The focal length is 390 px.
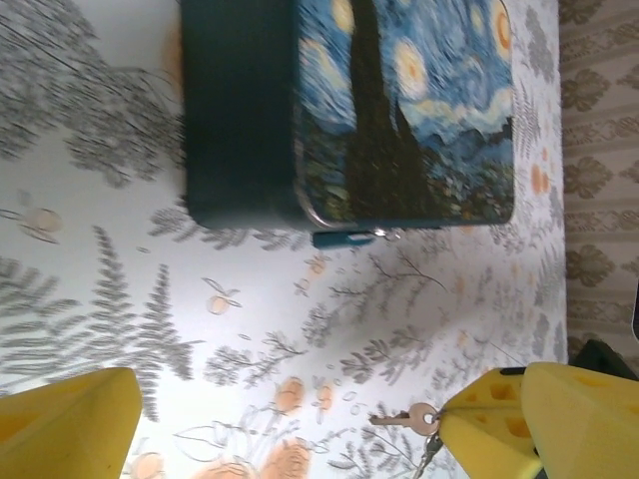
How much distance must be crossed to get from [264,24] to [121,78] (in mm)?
65

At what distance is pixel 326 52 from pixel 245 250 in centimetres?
9.8

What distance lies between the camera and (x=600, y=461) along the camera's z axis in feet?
0.23

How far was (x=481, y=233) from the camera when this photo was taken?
375 millimetres

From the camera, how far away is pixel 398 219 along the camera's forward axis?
0.14 metres

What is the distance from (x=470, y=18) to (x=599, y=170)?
1.794ft

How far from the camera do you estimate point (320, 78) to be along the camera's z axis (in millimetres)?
115

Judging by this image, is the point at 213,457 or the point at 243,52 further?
the point at 213,457

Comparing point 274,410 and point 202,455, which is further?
point 274,410

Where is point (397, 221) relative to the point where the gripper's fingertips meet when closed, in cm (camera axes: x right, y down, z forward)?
(2.6, -4.1, 4.9)

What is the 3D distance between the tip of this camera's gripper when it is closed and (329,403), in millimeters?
142

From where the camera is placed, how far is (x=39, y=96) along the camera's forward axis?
12.7cm

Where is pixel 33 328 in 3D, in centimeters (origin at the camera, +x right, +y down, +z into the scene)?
(-9.4, 2.9, 12.5)

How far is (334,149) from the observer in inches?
4.69

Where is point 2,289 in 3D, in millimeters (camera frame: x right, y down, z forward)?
(-99, 15, 119)

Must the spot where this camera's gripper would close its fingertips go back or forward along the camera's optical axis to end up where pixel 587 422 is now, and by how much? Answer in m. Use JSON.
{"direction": "back", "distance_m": 0.022}

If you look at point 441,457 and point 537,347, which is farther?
point 537,347

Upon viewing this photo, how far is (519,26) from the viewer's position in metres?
0.47

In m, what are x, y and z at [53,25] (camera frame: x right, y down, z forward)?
(-0.091, -0.073, 0.130)

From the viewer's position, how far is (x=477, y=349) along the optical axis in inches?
14.35

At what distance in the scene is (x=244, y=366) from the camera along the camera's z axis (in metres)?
0.18

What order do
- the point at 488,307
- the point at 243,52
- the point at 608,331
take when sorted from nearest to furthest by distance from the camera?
the point at 243,52
the point at 488,307
the point at 608,331

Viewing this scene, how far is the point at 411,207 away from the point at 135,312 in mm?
113

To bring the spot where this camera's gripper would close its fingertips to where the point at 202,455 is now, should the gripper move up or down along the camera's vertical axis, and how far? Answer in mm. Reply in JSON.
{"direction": "down", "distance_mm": 58}

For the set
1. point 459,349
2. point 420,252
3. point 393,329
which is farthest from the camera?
point 459,349

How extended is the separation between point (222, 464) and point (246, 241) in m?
0.10

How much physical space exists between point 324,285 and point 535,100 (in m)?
0.45
